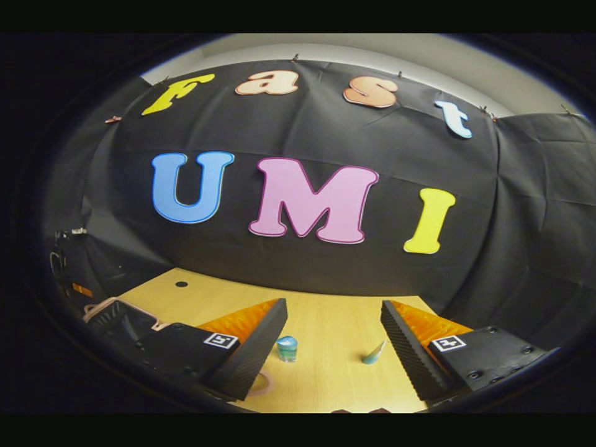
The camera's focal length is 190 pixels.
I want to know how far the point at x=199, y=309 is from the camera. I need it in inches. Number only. 22.0
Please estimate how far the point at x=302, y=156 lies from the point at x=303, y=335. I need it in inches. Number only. 24.7
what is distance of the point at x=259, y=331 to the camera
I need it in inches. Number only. 3.5
